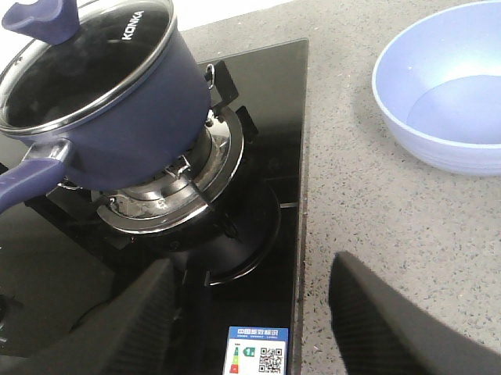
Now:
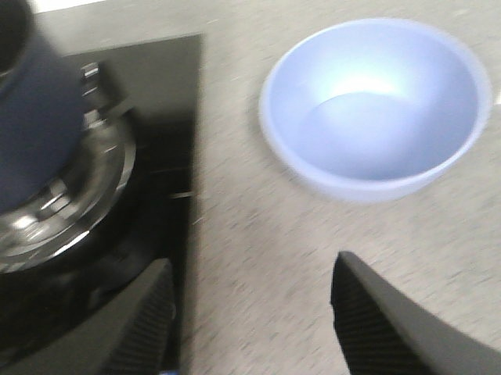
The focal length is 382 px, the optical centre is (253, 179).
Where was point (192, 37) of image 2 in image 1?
[299, 42]
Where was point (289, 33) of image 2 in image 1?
[394, 31]
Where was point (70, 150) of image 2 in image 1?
[198, 127]
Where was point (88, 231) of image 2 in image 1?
[206, 206]
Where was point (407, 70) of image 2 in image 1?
out of view
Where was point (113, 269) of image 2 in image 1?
[228, 239]
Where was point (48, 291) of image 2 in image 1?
[171, 256]
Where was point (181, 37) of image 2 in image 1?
[287, 44]
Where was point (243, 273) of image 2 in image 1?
[354, 247]
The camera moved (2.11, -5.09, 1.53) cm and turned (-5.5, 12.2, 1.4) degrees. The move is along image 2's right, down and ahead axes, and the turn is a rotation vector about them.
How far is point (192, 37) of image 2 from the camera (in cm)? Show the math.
Same point in image 1: (299, 42)
Lens distortion: small
Without the rotation = (299, 42) rotated by (5.5, -12.2, -1.4) degrees = (214, -1)
Disparity in y = -1 - 37 = -38 px
Pixels from centre = -1 - 179 = -180 px
Depth = (focal length * move down - pixels from centre * move ahead) / disparity = (382 * (-5.09) - (-180) * 1.53) / (-38) = (-1944.38 - (-275.4)) / (-38) = -1668.98 / (-38) = 43.9 cm
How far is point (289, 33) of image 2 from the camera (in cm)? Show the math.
Same point in image 1: (394, 31)
Lens distortion: small
Without the rotation = (394, 31) rotated by (5.5, -12.2, -1.4) degrees = (307, -6)
Disparity in y = -6 - 33 = -39 px
Pixels from centre = -6 - 179 = -185 px
Depth = (focal length * move down - pixels from centre * move ahead) / disparity = (382 * (-5.09) - (-185) * 1.53) / (-39) = (-1944.38 - (-283.05)) / (-39) = -1661.33 / (-39) = 42.6 cm
